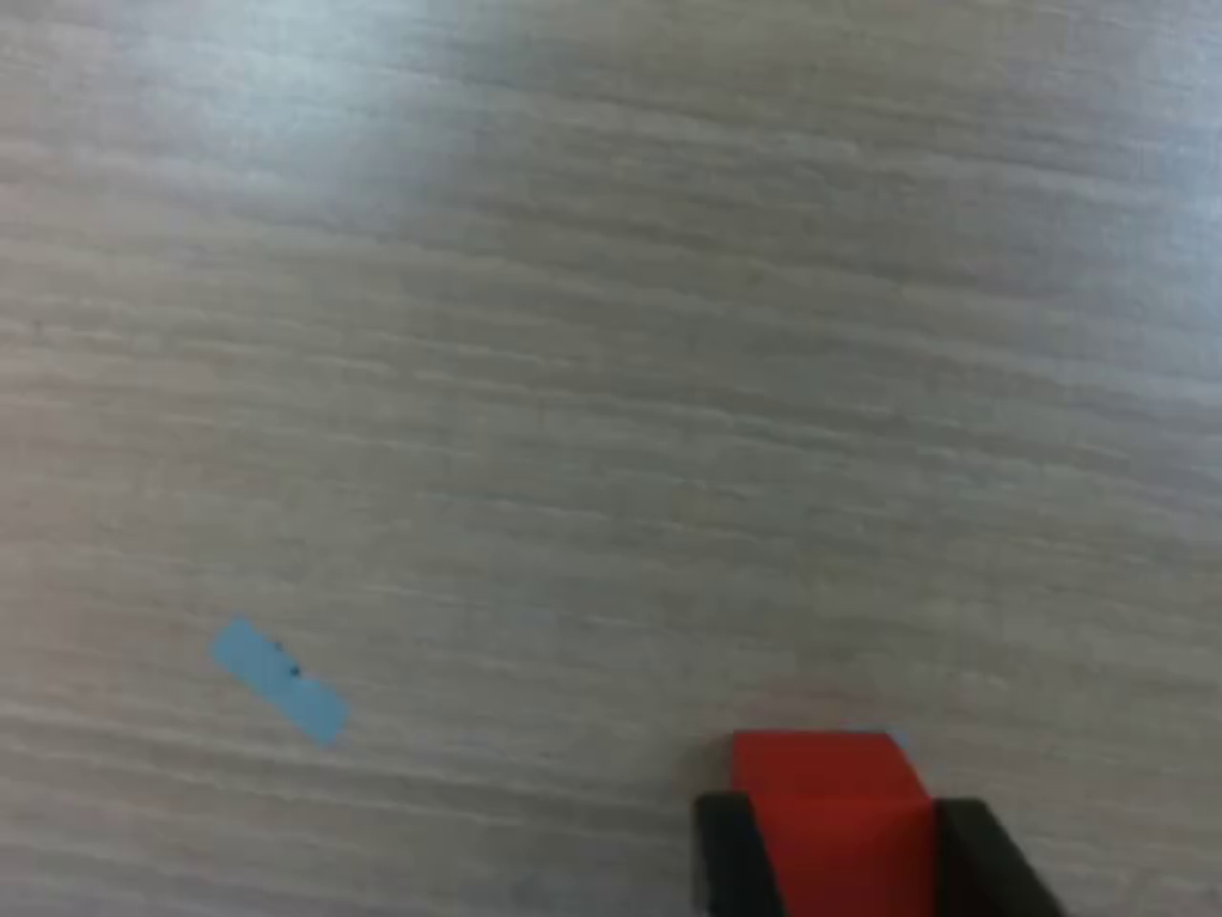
Between the small blue tape scrap at 277,682 and the red cube at 831,812, the one lying at greater depth is the small blue tape scrap.
Measured in 3D, the distance from the small blue tape scrap at 277,682 to the red cube at 831,812 is 9 cm.
